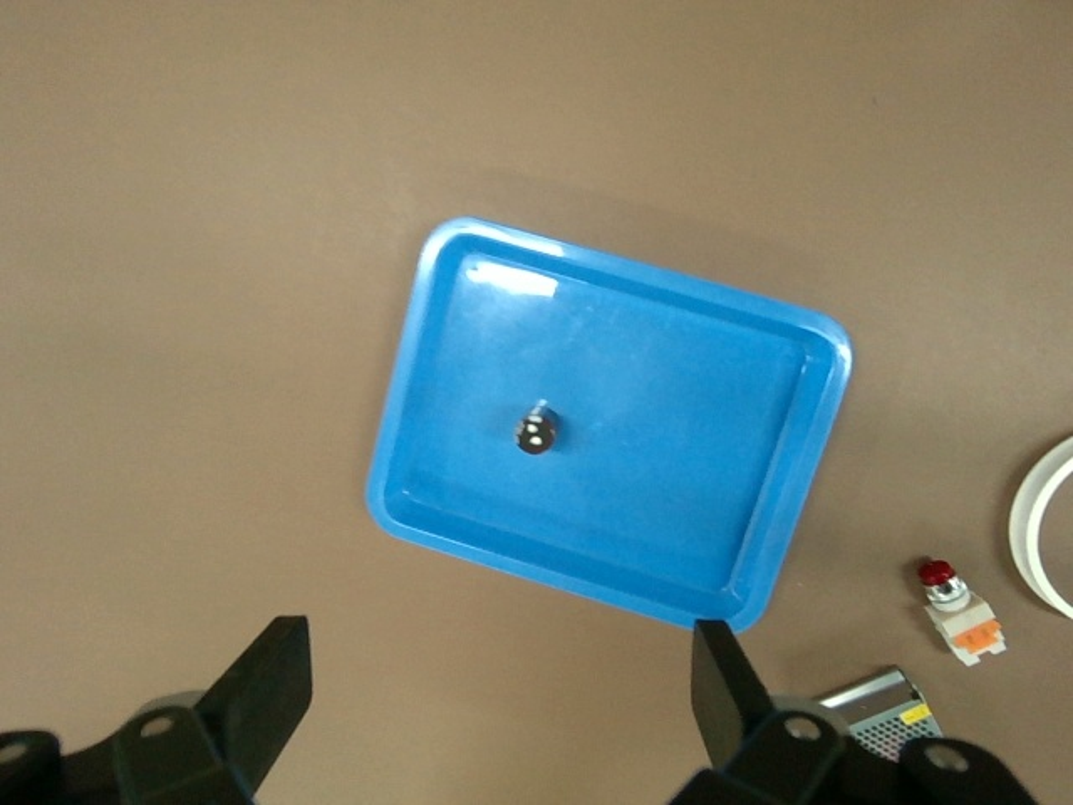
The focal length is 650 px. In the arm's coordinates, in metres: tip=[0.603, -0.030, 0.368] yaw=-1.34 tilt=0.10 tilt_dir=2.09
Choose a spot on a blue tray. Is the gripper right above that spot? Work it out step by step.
Blue tray: pixel (694, 389)
Going straight down, the gripper lands at: (574, 431)
Gap right in the picture ≈ 0.097 m
Gap up in the picture ≈ 0.034 m
Picture right, in the arm's axes = (cos(yaw), sin(yaw)) = (cos(-1.34), sin(-1.34)) = (0.229, -0.973)
Picture up, in the arm's axes = (-sin(yaw), cos(yaw)) = (0.973, 0.229)
Move = gap right * picture right + gap up * picture up = 0.097 * (0.229, -0.973) + 0.034 * (0.973, 0.229) = (0.055, -0.087) m
Goal = tip + move = (0.603, -0.030) + (0.055, -0.087) = (0.658, -0.117) m
Length of the move = sqrt(0.055^2 + (-0.087)^2) = 0.103 m
Lined up (within 0.02 m)? 0.103 >= 0.02, so no
